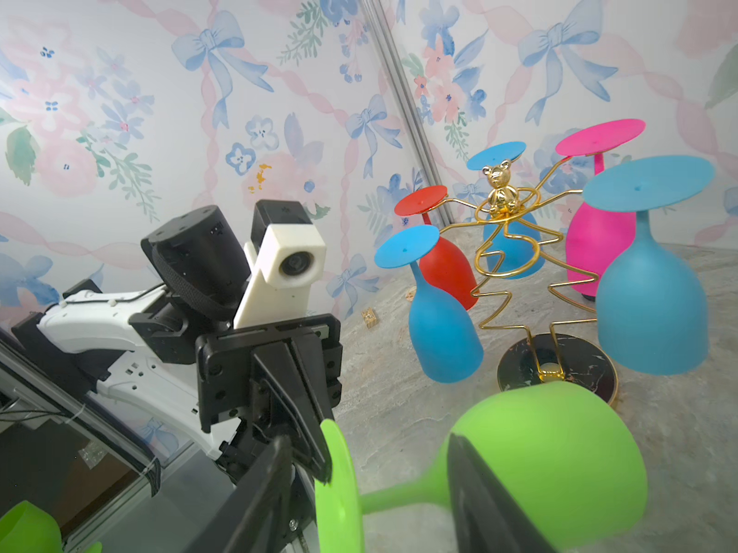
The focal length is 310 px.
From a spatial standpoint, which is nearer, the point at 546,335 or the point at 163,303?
the point at 163,303

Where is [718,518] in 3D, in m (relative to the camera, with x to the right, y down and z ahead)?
(0.338, 0.219, 0.301)

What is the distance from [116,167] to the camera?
1.893ft

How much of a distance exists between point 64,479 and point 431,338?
45.73 inches

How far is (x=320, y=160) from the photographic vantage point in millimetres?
785

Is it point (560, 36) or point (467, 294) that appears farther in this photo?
point (560, 36)

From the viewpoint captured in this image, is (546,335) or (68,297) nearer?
(68,297)

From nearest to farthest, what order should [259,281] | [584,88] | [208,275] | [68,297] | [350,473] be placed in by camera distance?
[350,473] → [259,281] → [208,275] → [68,297] → [584,88]

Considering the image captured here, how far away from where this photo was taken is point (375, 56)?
0.818 m

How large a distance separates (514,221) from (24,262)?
79.3 cm

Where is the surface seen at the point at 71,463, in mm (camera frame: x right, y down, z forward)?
(-874, 515, 905)

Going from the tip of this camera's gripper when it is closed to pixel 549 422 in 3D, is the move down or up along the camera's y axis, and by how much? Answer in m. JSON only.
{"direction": "down", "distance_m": 0.023}

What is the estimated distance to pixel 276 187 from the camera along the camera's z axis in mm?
738

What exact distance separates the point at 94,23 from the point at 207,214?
0.560 m

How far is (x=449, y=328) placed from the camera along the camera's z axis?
0.353m

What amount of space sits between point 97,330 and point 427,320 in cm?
36.4

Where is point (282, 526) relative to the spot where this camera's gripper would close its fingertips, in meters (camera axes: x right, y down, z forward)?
(-0.026, 0.023, 0.003)

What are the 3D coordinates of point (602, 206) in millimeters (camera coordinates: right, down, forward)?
(182, -51, 242)

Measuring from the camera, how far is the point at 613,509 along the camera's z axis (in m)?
0.157

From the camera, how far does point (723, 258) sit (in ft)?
1.629

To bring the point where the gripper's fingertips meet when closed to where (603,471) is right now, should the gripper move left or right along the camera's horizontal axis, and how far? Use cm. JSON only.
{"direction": "right", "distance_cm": 12.1}

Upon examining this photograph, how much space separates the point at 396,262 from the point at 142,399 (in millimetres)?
401

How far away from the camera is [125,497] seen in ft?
2.305

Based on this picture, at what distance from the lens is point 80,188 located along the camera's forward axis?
1.834 ft

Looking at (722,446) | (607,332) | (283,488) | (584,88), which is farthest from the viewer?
(584,88)

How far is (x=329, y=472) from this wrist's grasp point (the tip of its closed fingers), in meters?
0.069

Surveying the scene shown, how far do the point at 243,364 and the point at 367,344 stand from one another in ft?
1.830
